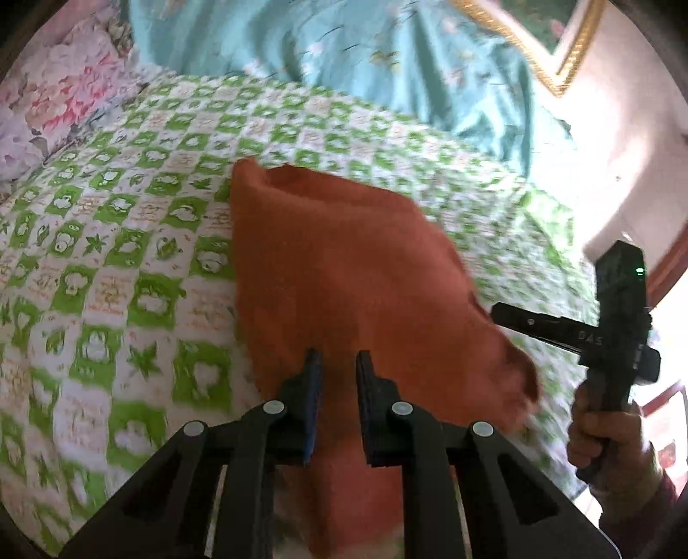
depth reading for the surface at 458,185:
47.0 cm
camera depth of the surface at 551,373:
23.4 cm
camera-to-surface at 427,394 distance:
15.3 cm
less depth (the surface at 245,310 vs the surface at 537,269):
the surface at 245,310
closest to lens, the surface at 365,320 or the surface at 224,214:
the surface at 365,320
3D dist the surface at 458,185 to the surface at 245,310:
48.2 cm
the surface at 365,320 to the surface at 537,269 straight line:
46.0 cm
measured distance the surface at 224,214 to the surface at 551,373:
40.6 cm
